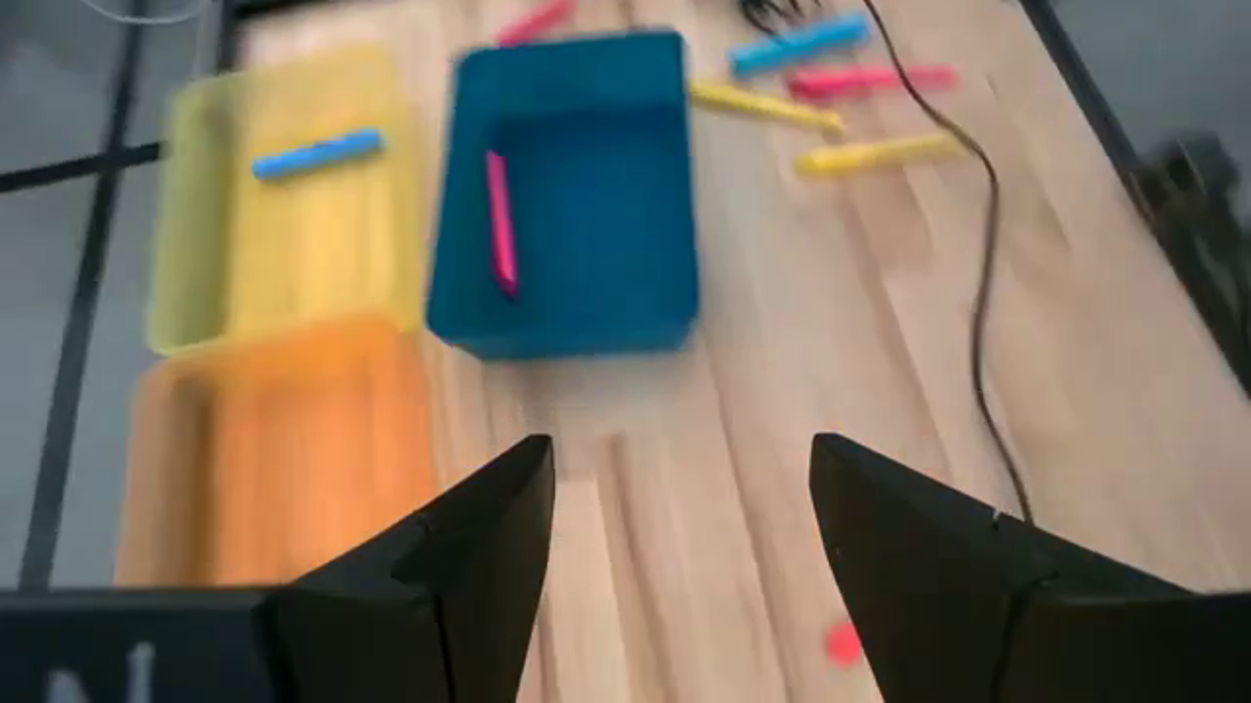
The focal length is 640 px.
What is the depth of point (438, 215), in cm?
45.5
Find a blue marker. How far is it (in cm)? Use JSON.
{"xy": [358, 143], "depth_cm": 55.1}
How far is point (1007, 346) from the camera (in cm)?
43.8
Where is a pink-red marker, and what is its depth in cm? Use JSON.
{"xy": [818, 84], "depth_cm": 52.8}
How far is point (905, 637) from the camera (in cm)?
7.8
